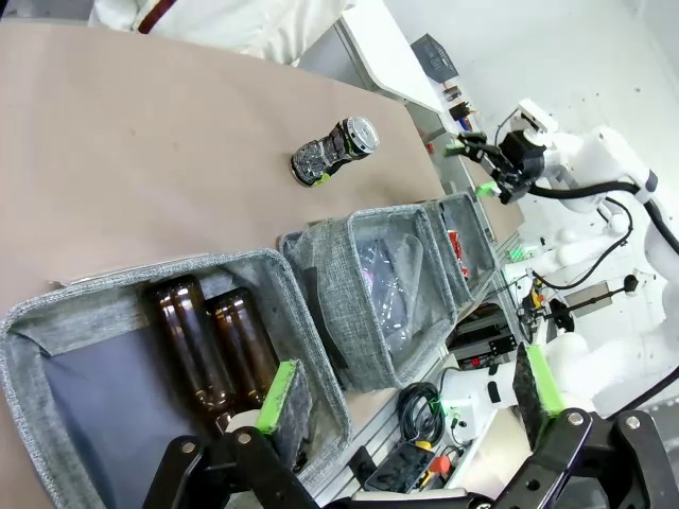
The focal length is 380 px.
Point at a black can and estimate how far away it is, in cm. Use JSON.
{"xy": [352, 140], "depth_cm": 48.7}
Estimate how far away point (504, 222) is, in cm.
204.7
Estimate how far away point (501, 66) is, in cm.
276.6
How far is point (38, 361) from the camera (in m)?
0.223
